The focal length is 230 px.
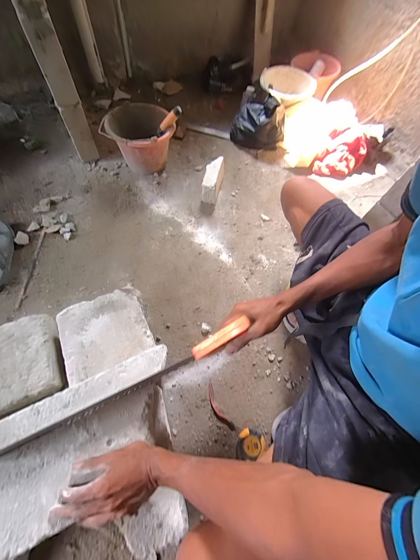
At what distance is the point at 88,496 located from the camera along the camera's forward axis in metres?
0.338

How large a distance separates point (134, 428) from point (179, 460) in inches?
5.02

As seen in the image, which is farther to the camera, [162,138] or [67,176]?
[67,176]

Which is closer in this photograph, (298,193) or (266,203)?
(298,193)

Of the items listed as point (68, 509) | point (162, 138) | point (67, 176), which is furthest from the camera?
point (67, 176)

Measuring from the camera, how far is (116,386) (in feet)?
1.464

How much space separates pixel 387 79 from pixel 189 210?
3.847 feet

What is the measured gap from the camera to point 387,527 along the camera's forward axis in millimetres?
133

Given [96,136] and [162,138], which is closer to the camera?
[162,138]

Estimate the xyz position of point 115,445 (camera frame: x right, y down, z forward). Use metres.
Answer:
(-0.169, 0.295, 0.403)

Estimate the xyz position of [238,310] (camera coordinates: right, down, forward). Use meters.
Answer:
(0.052, 0.055, 0.406)

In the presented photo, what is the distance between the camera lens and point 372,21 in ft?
3.518

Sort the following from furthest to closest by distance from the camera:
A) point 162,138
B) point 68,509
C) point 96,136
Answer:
point 96,136
point 162,138
point 68,509

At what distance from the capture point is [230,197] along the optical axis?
941mm

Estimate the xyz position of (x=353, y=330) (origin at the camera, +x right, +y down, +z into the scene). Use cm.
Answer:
(24.6, 8.7, 39.0)

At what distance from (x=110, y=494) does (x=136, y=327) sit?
1.032ft

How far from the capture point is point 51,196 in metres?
0.861

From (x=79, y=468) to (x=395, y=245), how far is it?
0.628 m

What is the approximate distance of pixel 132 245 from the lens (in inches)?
31.33

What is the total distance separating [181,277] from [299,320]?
0.399 m

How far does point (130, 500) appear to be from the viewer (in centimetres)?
34.8

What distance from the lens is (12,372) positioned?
0.515 m

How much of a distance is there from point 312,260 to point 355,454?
13.71 inches
